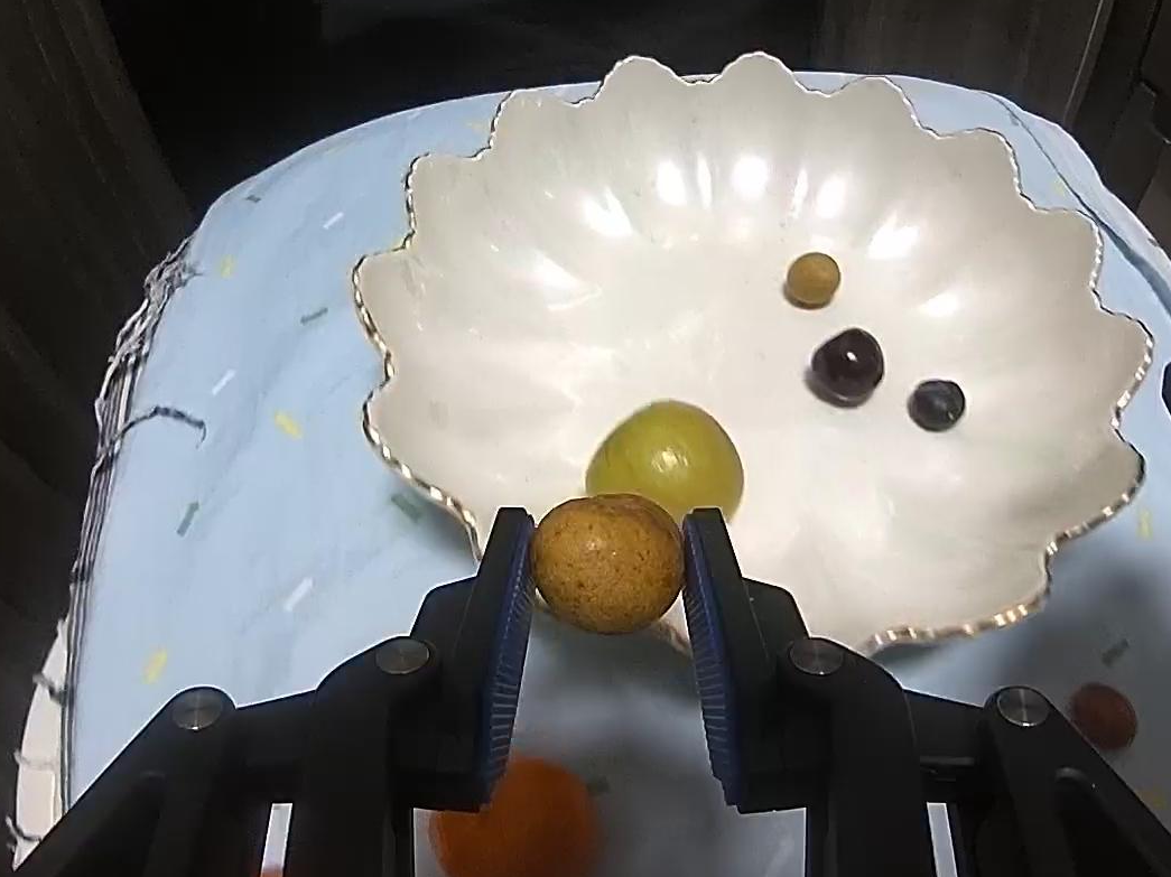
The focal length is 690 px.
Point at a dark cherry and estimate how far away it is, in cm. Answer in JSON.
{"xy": [848, 366], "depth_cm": 24.3}
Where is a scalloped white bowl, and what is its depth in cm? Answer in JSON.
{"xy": [600, 266], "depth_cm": 30.0}
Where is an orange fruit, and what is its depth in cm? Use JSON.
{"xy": [524, 847], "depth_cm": 13.9}
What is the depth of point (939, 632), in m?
0.14
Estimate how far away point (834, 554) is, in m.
0.21
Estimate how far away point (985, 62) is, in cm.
54.3
